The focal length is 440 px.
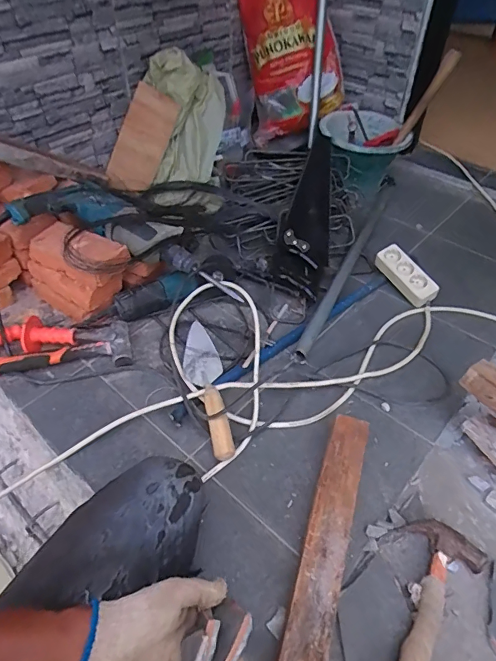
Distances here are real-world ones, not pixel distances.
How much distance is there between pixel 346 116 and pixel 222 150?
0.377 m

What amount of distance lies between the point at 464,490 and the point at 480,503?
0.029m

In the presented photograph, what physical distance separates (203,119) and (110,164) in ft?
0.908

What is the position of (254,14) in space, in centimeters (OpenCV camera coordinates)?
(1.9, -86.7, 119.7)

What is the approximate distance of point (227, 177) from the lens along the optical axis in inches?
46.18

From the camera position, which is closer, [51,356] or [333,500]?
[333,500]

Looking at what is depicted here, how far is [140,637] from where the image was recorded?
415 millimetres

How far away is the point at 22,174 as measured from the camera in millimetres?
903

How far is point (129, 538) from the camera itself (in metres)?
0.498

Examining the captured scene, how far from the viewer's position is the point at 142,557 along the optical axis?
0.494 meters

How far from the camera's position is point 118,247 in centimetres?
88.5

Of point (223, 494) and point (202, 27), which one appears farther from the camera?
point (202, 27)

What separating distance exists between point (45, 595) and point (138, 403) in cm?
39.0

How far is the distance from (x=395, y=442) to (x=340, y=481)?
5.81 inches

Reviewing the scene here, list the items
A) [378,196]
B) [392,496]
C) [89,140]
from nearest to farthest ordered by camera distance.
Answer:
1. [392,496]
2. [89,140]
3. [378,196]

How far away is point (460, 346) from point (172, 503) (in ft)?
2.148

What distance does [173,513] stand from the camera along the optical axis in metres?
0.543

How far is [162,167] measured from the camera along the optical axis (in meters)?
1.112

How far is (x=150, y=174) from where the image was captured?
112.9cm

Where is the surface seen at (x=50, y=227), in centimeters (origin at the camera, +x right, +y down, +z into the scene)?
(-41.8, -21.7, 92.1)

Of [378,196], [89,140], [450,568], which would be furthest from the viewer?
[378,196]

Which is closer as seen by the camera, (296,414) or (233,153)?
(296,414)

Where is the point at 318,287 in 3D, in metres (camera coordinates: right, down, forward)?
(0.157, -0.097, 0.974)
